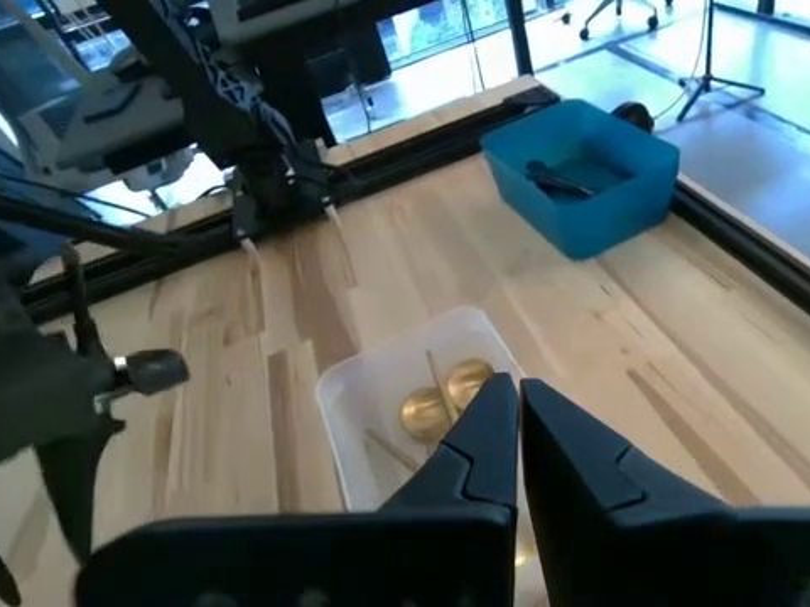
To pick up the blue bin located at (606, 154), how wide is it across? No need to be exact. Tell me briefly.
My estimate is 15 centimeters.
